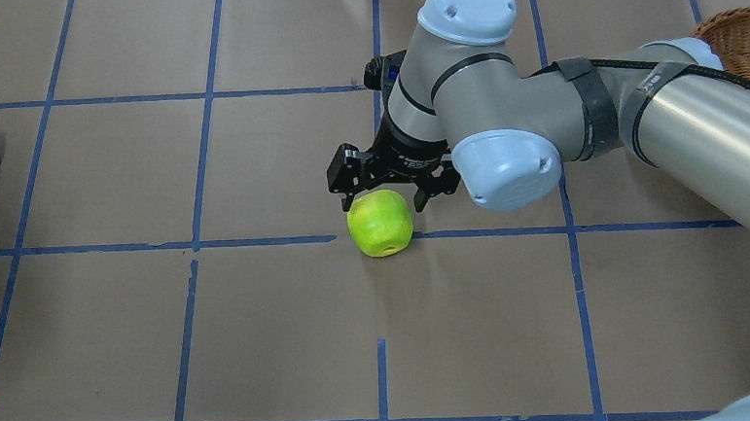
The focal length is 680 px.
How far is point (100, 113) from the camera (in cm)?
99.1
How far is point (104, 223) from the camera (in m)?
0.913
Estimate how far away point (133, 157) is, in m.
0.955
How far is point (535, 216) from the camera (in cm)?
88.4
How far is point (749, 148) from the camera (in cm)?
41.1
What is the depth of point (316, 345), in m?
0.828
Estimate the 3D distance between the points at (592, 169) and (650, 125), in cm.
42.4
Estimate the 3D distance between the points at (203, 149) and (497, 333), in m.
0.473
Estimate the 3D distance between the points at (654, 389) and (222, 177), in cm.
61.1
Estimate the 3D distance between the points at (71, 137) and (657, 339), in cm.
83.4
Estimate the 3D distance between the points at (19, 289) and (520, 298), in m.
0.640
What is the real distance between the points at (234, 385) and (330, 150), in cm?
34.6
